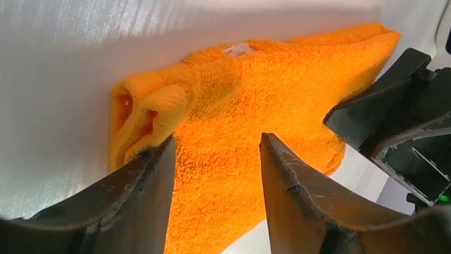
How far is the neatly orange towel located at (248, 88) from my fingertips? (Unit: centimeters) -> 3.5
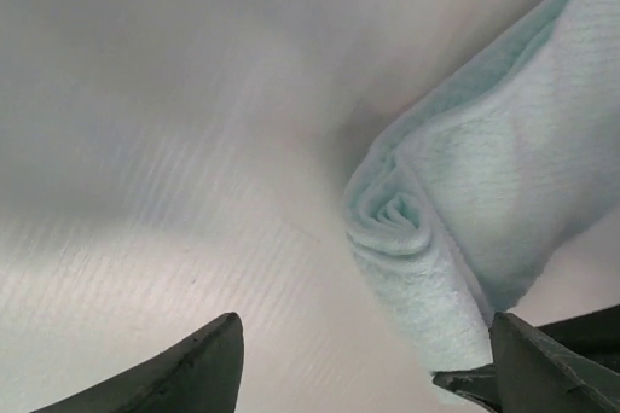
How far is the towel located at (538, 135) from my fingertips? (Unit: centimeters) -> 12.3
